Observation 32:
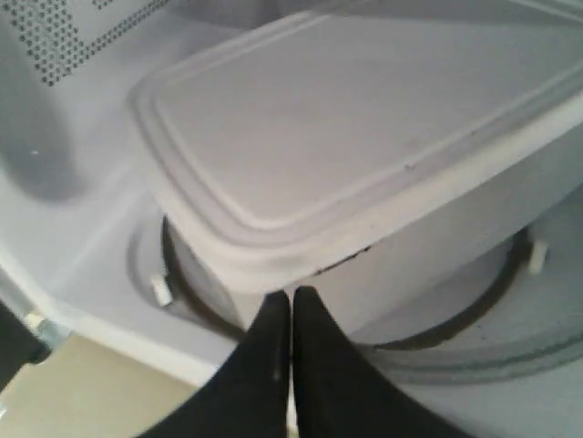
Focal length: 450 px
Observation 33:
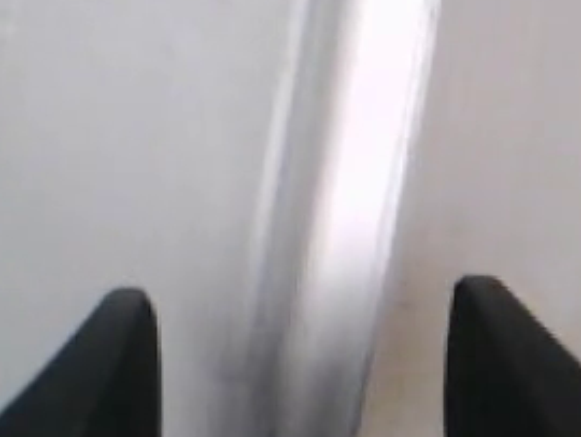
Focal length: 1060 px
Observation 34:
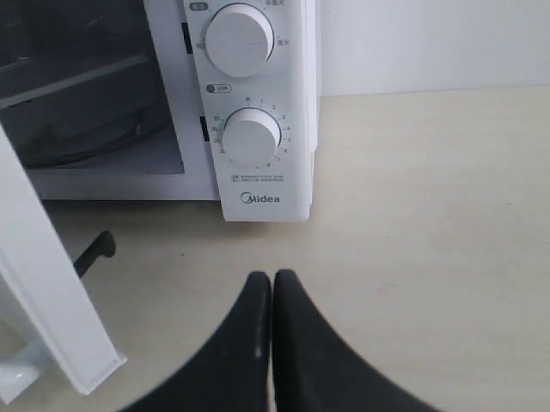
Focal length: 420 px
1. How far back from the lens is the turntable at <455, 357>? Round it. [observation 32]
Looks like 17 cm.
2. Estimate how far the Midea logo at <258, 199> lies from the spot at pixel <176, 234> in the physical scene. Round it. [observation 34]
approx 10 cm
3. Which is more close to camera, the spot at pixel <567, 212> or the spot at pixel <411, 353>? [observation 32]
The spot at pixel <411, 353> is in front.
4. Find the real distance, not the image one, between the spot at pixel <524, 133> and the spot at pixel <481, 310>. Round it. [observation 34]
Close to 30 cm.
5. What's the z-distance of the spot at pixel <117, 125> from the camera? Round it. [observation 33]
Roughly 15 cm.
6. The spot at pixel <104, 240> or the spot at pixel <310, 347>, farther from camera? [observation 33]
My answer is the spot at pixel <104, 240>.
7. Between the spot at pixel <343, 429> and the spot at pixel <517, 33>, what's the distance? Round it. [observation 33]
Close to 8 cm.
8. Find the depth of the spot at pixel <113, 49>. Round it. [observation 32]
Its depth is about 24 cm.
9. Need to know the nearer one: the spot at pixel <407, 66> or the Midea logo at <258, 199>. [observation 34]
I'd say the Midea logo at <258, 199>.
